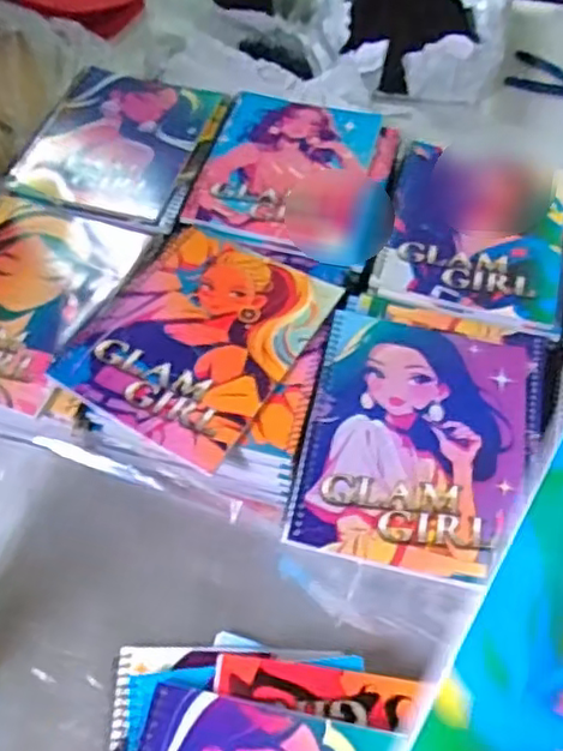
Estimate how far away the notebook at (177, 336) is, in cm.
56.4
